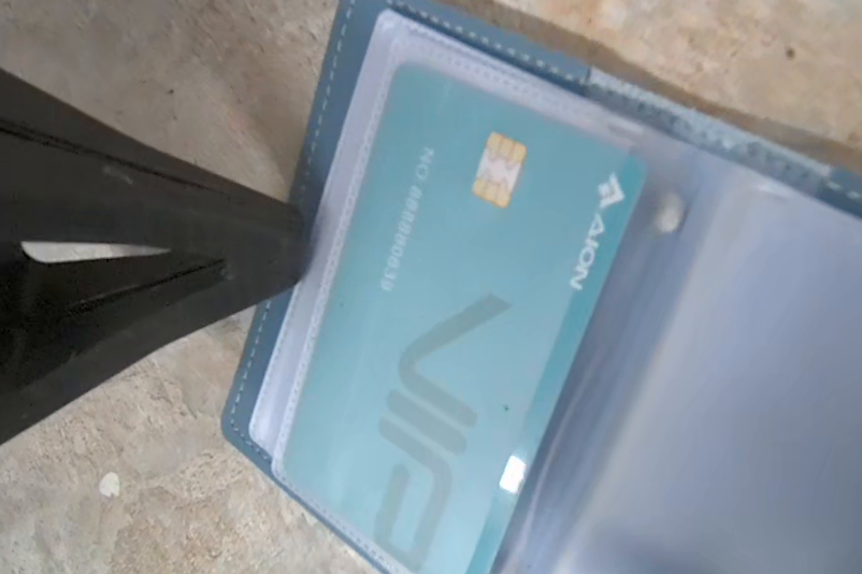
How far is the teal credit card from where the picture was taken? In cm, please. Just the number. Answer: 13.1
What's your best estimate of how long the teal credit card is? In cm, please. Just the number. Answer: 8.6
